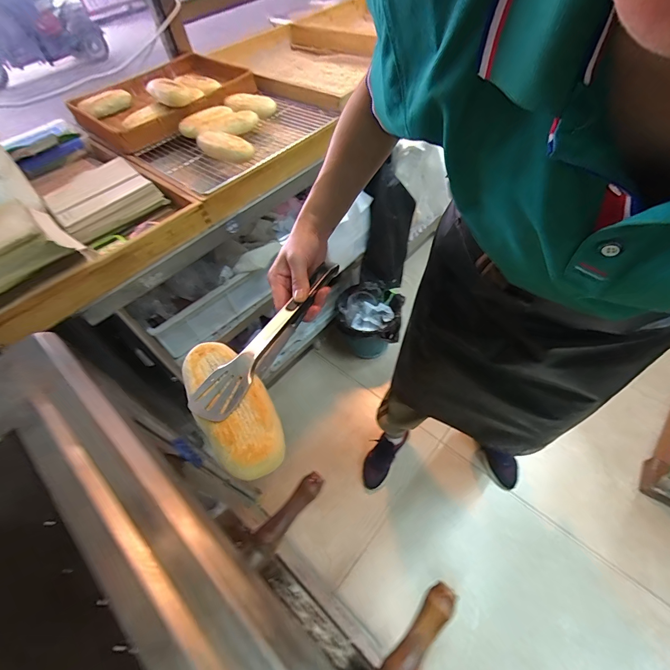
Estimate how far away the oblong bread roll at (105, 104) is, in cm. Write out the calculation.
Opposite edges: (82, 111), (130, 93)
Actual size ≈ 14.9 cm
Size in the image = √((130 - 82)² + (111 - 93)²) = 51 px
Focal length ≈ 340 px
Distance = focal length × actual size / size in the image = 340 × 14.9 / 51 = 99.3 cm
